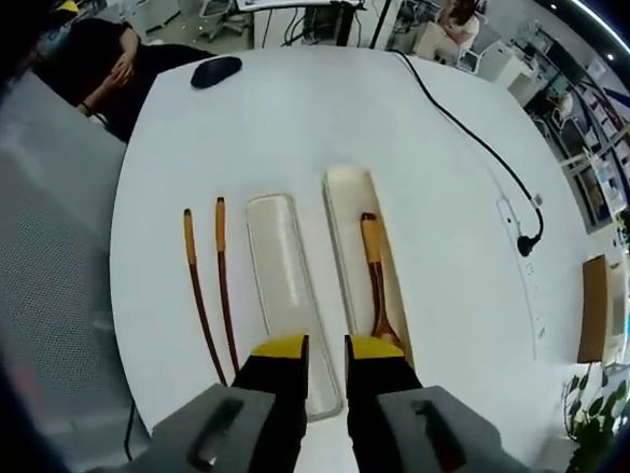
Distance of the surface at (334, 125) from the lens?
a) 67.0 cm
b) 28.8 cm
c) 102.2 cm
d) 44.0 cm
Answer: b)
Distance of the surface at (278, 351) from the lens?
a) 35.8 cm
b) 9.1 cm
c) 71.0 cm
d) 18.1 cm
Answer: b)
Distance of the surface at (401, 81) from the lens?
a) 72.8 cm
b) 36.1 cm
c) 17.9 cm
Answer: b)
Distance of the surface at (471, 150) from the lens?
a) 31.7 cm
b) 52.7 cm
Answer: a)
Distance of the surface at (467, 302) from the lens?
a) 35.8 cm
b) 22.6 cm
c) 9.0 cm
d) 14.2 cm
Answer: b)
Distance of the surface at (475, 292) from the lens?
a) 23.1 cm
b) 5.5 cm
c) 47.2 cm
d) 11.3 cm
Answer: a)
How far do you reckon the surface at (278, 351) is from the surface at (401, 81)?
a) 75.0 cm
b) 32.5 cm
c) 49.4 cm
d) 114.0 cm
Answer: c)
